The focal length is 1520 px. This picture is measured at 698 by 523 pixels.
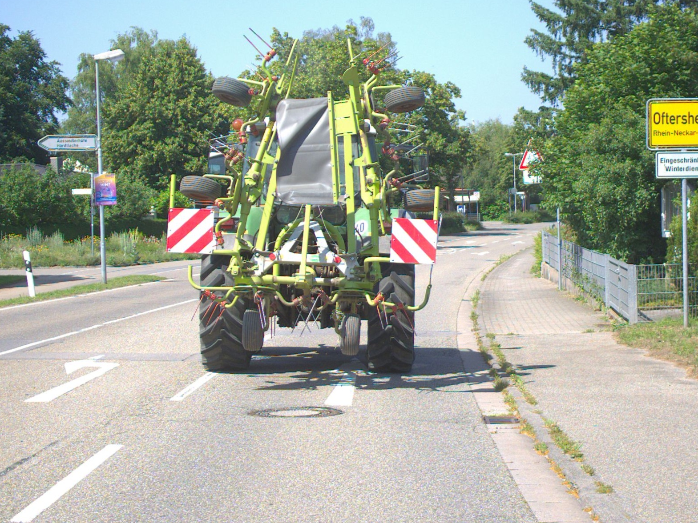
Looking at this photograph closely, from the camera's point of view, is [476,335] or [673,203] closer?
[476,335]

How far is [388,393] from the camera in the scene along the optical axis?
14734 mm

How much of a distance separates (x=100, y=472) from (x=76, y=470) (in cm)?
16

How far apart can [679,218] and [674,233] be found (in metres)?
0.39

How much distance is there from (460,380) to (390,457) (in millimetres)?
5444

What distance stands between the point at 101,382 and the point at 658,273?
40.7 feet

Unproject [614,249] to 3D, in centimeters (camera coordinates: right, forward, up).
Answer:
(494, 2837, 23)

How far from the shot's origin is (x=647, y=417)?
40.4 feet

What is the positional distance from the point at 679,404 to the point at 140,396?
194 inches

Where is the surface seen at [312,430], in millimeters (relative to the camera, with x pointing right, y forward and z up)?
(-284, 11961, -1320)

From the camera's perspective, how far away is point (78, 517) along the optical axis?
327 inches

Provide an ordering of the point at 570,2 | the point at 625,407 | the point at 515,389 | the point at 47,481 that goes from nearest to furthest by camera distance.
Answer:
the point at 47,481
the point at 625,407
the point at 515,389
the point at 570,2

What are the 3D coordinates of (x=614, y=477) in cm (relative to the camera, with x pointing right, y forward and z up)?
(165, 945, -133)

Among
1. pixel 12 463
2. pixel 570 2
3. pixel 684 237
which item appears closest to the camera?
pixel 12 463

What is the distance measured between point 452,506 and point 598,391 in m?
5.97

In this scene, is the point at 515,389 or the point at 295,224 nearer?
the point at 515,389

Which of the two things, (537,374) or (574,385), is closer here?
(574,385)

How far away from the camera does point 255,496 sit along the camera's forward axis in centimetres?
896

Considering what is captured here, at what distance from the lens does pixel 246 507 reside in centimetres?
855

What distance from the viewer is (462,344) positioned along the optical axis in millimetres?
20580

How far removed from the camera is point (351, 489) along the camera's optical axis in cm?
929

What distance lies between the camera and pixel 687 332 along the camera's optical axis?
19548mm

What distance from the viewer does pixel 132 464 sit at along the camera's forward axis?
10.2 m
